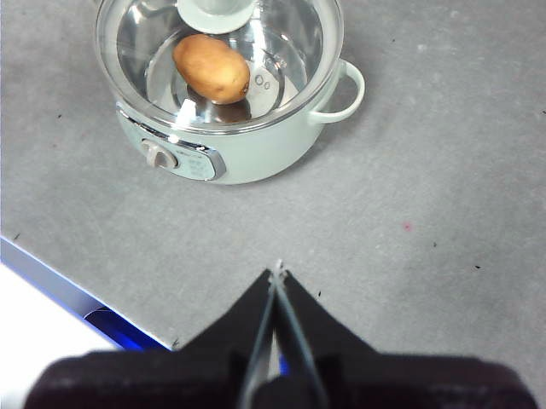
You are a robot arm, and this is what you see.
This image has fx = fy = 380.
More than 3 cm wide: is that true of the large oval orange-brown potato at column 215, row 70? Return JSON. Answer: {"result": true}
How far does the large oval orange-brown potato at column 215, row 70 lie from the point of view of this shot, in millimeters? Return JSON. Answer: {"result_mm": 394}
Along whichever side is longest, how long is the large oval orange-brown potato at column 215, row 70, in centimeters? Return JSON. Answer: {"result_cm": 8.9}
